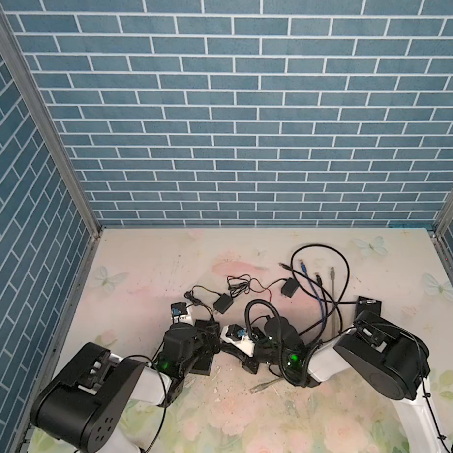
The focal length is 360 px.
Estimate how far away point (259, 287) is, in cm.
107.9
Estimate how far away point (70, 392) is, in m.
0.480
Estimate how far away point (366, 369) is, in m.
0.550
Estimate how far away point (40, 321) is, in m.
0.964
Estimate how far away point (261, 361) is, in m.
0.861
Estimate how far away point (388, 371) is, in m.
0.548
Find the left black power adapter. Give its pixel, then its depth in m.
(225, 302), 1.030 m
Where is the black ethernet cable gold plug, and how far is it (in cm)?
(291, 269), 111.4 cm
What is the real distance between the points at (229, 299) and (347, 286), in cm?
33.8
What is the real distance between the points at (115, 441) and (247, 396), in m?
0.369
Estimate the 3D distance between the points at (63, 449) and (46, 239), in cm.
53.2
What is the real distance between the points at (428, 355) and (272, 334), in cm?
31.3
